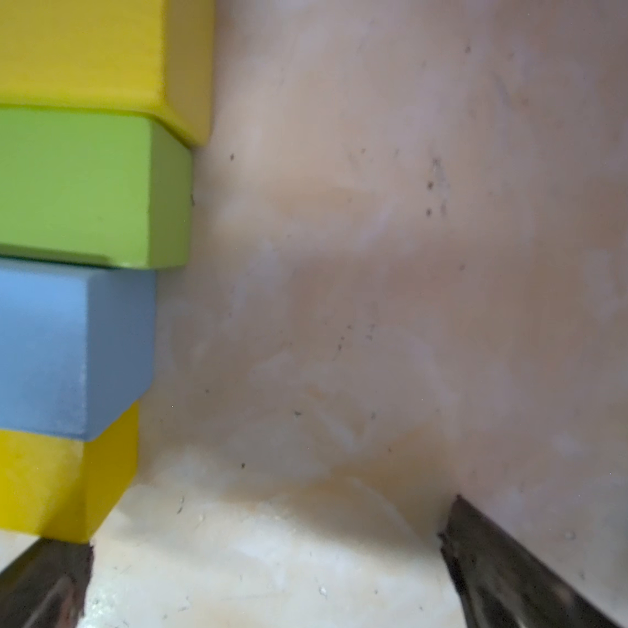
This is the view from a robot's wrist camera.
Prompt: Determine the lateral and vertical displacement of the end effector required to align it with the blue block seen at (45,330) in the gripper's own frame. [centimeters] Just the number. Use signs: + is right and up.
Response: -4.1, +5.6

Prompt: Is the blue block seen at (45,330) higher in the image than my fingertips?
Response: yes

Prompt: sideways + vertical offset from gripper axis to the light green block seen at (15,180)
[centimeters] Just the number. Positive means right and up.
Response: -4.7, +7.9

